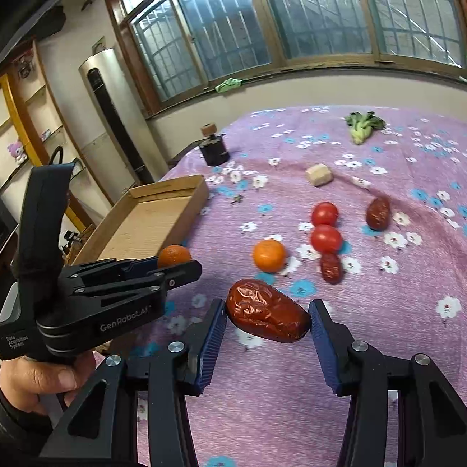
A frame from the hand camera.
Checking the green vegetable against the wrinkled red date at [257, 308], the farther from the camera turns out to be the green vegetable.
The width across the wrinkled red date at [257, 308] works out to 2.6 cm.
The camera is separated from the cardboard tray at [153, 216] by 36.4 cm.
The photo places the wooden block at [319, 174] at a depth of 28.9 cm.
